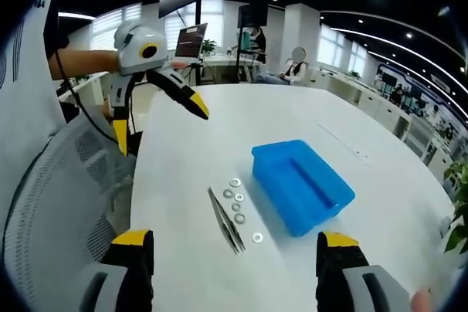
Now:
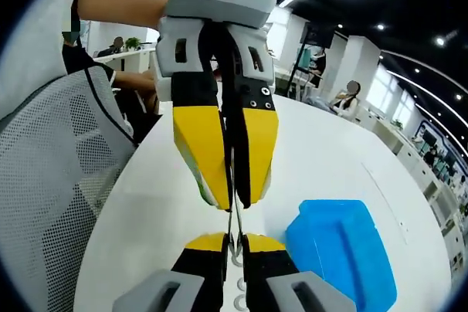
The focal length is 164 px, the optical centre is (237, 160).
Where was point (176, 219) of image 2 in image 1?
[181, 186]
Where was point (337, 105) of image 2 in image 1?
[288, 73]
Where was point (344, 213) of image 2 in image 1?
[290, 151]
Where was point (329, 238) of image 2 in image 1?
[286, 170]
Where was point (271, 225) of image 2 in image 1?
[240, 170]
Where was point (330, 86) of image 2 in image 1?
[278, 57]
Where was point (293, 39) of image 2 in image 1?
[231, 25]
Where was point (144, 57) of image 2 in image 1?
[96, 85]
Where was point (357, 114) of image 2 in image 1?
[312, 76]
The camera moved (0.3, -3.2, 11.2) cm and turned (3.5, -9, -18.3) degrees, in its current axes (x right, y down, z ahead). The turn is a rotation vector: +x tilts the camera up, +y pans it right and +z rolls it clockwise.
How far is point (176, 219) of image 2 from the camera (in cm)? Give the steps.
Match in image 1: (181, 186)
Lens distortion: too large to triangulate
Depth ~ 16.7 cm
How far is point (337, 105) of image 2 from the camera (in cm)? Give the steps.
Match in image 1: (288, 73)
Lens distortion: too large to triangulate
Depth ~ 197.8 cm
